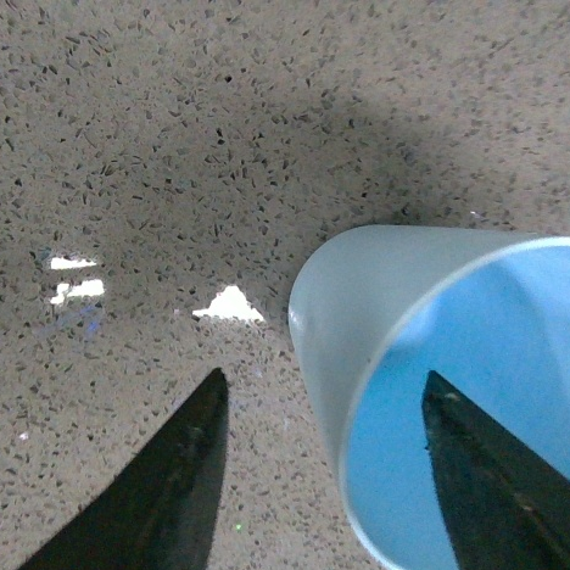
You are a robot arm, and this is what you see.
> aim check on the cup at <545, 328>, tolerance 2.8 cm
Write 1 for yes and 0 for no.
0
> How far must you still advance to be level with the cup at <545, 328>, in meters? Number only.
0.032
